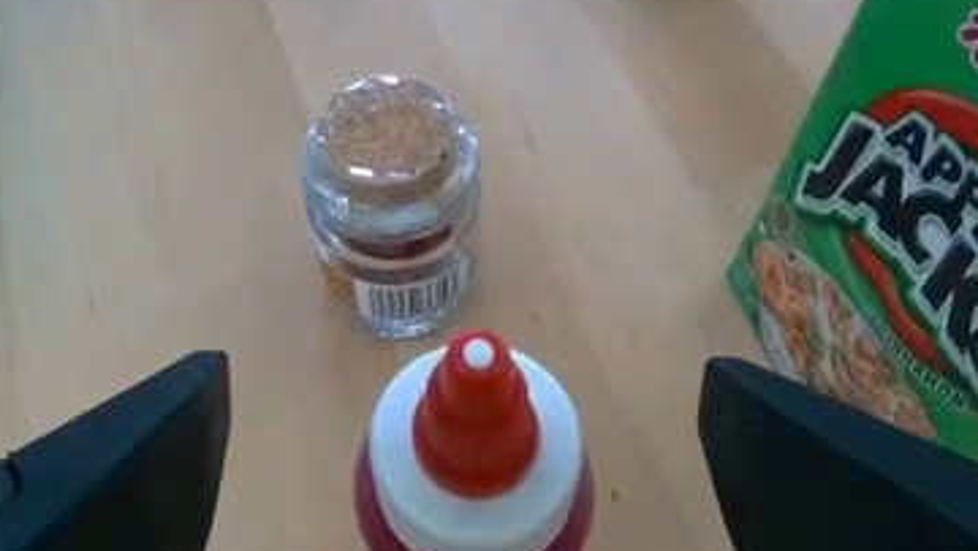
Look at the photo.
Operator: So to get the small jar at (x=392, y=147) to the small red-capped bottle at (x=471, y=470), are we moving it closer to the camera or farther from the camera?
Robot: closer
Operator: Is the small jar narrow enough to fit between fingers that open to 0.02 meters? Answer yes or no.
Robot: no
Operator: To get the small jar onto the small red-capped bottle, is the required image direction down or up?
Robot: down
